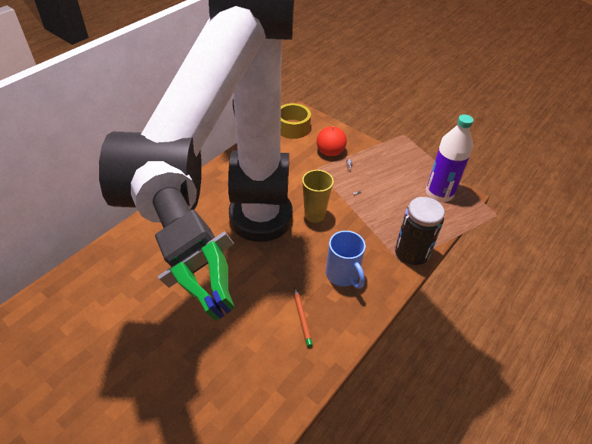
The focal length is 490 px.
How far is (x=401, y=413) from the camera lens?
160.8cm

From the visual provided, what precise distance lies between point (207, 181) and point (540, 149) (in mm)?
2032

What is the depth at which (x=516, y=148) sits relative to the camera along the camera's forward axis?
8.352 feet

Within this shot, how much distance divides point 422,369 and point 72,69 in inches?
55.96

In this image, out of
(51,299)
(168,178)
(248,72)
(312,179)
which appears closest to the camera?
(168,178)

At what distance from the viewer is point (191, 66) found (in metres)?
0.684

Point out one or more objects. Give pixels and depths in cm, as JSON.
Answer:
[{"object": "mug", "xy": [345, 266], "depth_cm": 94.8}, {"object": "bottle", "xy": [450, 161], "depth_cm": 107.8}, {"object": "pen", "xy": [303, 319], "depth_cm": 93.1}]

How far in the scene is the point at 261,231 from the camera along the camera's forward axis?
1.044 meters

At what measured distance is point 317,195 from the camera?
1034 millimetres

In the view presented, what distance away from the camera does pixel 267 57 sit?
766 mm

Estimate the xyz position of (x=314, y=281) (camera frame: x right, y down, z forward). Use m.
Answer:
(0.037, 0.123, 1.003)

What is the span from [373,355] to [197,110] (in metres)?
1.301

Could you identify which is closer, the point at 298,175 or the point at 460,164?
the point at 460,164

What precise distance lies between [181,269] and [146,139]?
219 millimetres

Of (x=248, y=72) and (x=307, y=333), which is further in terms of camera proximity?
(x=307, y=333)

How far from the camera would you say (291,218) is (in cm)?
108.6

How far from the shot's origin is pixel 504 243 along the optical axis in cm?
211.3

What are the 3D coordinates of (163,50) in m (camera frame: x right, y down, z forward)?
(-0.285, -0.370, 1.053)
